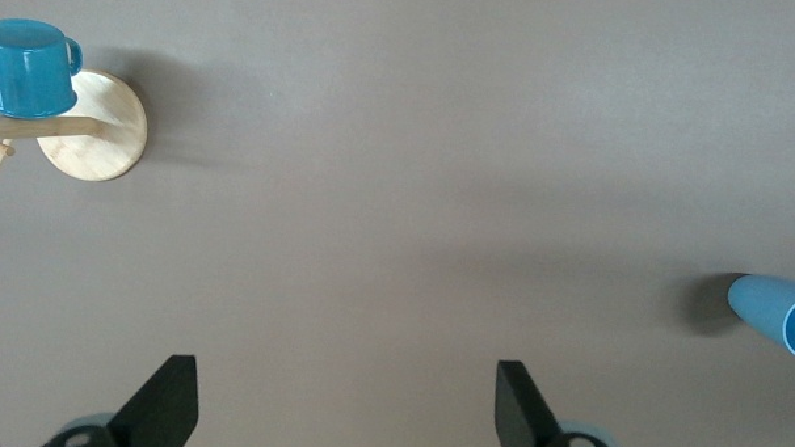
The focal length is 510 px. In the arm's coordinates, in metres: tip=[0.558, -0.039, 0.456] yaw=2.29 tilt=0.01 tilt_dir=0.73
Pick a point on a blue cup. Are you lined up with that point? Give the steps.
Blue cup: pixel (29, 59)
Spot straight below the gripper: (371, 210)
Error right in the image ~ -0.294 m
Error up in the image ~ 0.159 m
Image right, in the arm's axes = (cos(yaw), sin(yaw)) = (cos(2.29), sin(2.29)) = (-0.659, 0.752)
Image up, in the arm's axes = (-sin(yaw), cos(yaw)) = (-0.752, -0.659)
Move = error right * image right + error up * image up = -0.294 * (-0.659, 0.752) + 0.159 * (-0.752, -0.659) = (0.074, -0.326) m
Target = tip + move = (0.558, -0.039) + (0.074, -0.326) = (0.632, -0.365) m
Length of the move = sqrt(0.074**2 + (-0.326)**2) = 0.334 m
Lined up (within 0.02 m)? 0.334 >= 0.02, so no
